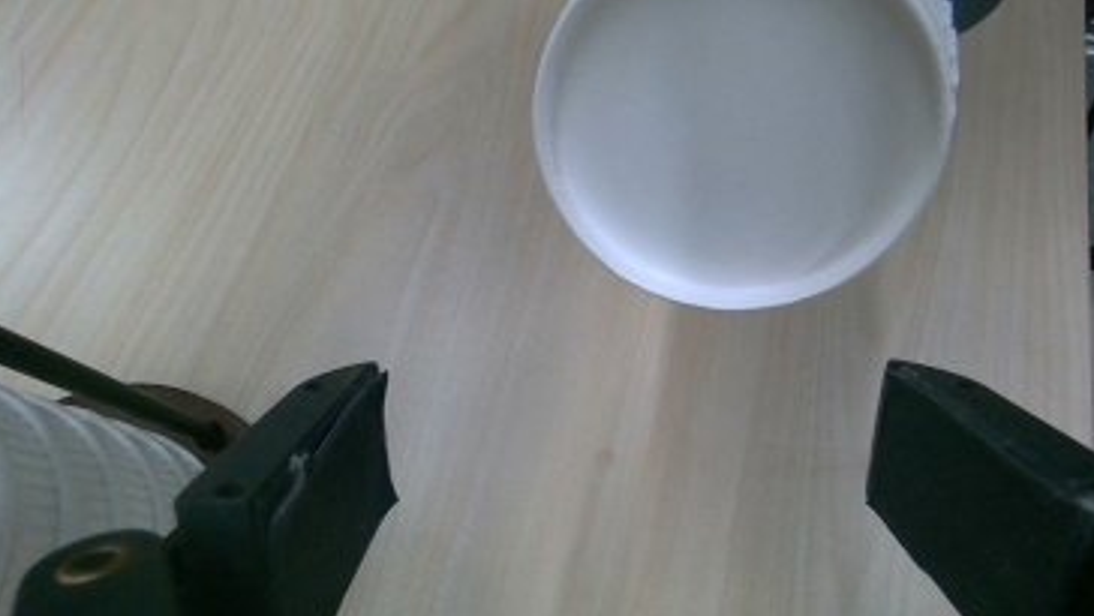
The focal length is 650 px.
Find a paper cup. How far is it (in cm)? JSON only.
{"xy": [743, 115], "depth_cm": 9.5}
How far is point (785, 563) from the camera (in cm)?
19.4
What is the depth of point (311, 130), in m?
0.249
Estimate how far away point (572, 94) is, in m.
0.098
